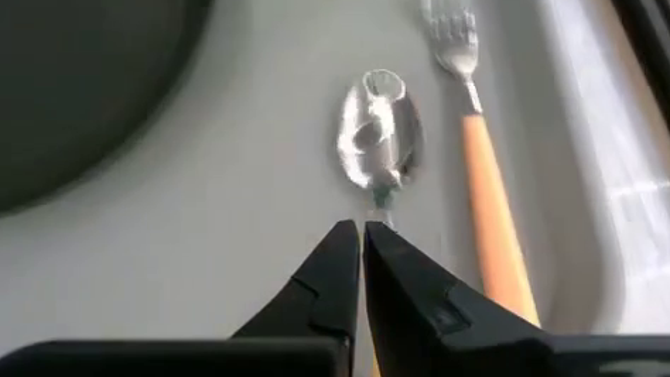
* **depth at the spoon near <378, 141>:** 240 millimeters.
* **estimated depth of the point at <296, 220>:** 232 millimeters.
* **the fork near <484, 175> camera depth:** 220 millimeters.
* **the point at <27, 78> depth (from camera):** 250 millimeters.
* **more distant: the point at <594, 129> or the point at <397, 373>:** The point at <594, 129>.
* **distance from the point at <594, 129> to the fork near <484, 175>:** 59 millimeters.
